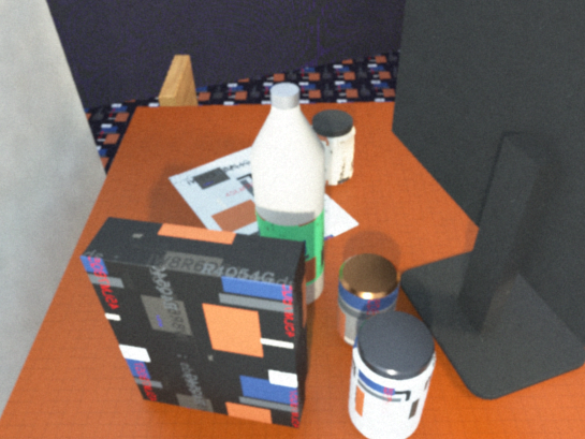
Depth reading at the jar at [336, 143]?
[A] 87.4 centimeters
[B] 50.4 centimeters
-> A
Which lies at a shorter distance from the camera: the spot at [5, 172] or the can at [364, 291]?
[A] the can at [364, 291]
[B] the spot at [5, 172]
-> A
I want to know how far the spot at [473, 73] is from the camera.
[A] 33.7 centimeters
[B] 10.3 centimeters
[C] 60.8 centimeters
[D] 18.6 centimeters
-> C
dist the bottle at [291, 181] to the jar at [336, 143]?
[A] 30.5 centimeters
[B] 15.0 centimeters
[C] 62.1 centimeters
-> A
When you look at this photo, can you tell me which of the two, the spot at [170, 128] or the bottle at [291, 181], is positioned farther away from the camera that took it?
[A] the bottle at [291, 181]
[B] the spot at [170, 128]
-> B
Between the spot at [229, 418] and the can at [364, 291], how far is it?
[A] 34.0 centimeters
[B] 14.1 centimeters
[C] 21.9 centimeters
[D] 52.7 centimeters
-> C
